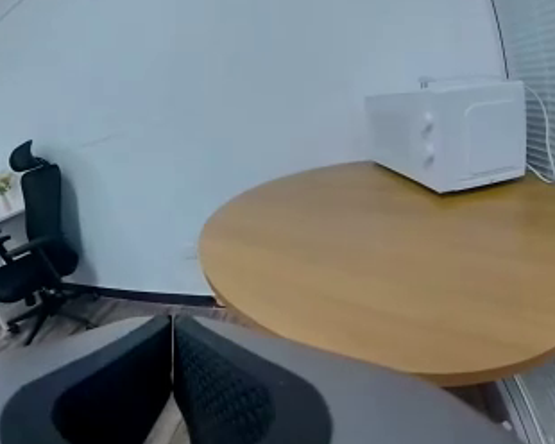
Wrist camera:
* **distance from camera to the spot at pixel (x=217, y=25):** 0.94 meters.
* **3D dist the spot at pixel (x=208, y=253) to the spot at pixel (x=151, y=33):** 1.06 meters.
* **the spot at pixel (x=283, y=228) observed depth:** 0.65 meters.
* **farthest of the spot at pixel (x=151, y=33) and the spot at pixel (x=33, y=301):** The spot at pixel (x=33, y=301).
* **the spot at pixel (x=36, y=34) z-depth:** 0.90 meters.
